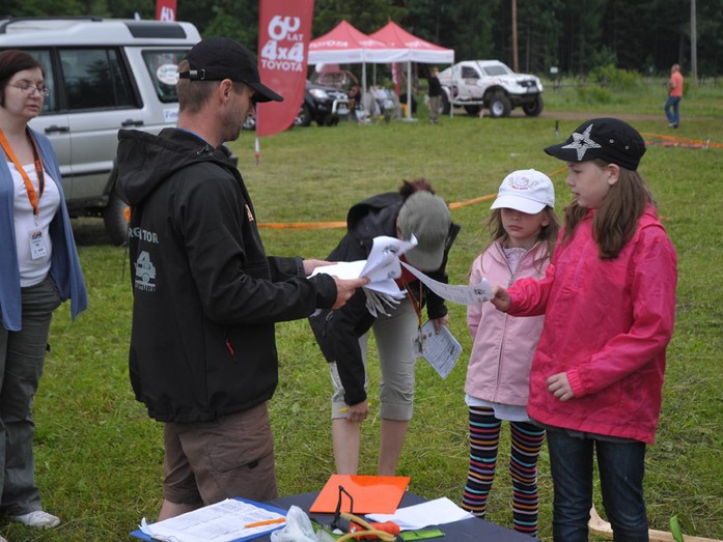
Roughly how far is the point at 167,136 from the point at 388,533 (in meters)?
1.30

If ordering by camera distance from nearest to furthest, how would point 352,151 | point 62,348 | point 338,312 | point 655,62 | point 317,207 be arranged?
point 338,312
point 62,348
point 317,207
point 352,151
point 655,62

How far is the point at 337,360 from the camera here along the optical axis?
3.61 m

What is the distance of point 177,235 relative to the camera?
104 inches

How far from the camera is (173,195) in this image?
103 inches

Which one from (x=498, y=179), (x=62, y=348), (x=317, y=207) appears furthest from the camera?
(x=498, y=179)

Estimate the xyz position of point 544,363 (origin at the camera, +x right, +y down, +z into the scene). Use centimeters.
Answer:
(62, 31, 311)

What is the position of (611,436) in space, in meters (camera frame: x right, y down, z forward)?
(0.80, 0.53, 2.95)

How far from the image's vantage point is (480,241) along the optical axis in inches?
376

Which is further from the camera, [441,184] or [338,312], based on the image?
[441,184]

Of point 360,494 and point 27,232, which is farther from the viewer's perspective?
point 27,232

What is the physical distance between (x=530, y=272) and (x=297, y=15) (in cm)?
1114

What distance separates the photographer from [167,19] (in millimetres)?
17887

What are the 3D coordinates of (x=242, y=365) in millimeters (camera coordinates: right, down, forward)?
(-356, 281, 2752)

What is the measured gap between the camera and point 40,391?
5.79 metres

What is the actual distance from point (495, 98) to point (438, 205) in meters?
26.2

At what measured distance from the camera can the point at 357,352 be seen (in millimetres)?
3592

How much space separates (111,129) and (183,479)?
6904mm

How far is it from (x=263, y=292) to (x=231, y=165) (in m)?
0.39

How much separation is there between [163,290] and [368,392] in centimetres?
315

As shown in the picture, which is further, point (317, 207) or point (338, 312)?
point (317, 207)

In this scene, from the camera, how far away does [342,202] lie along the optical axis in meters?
12.6

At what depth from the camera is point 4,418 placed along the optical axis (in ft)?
13.0
